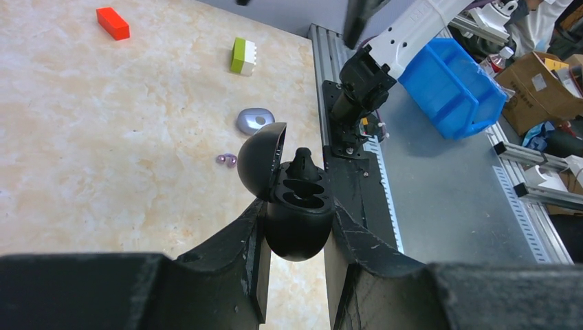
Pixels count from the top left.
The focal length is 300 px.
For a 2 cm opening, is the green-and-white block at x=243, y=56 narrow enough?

no

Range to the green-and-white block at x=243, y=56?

around 55.2 cm

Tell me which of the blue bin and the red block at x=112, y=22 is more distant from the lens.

the blue bin

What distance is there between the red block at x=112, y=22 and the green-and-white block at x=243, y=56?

around 21.9 cm

